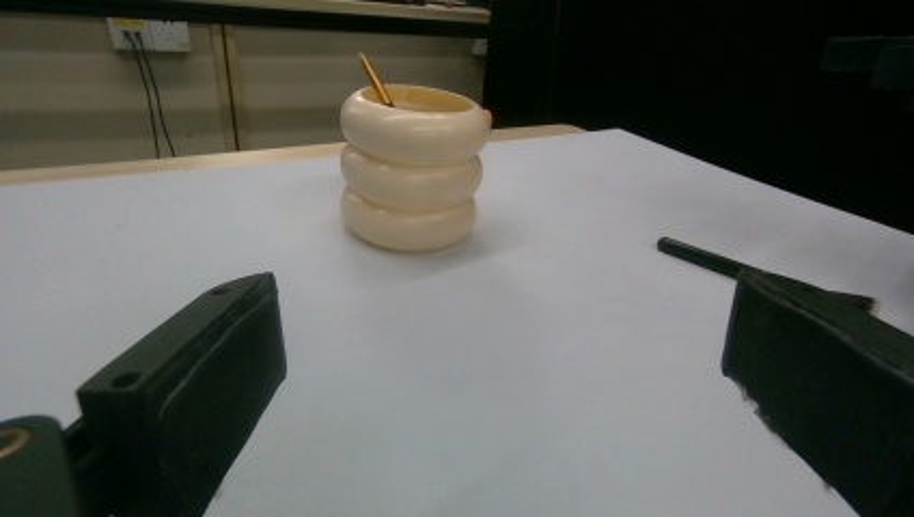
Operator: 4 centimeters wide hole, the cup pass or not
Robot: No
